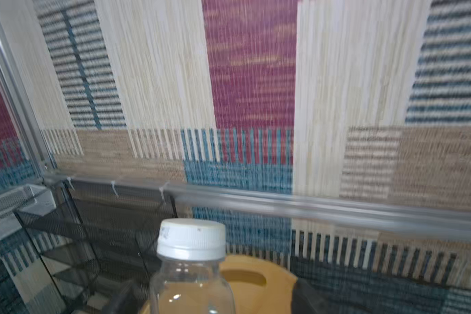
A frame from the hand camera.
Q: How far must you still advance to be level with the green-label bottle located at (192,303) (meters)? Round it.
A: 0.01 m.
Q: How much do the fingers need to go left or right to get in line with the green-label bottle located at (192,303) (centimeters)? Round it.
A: Left: 1 cm.
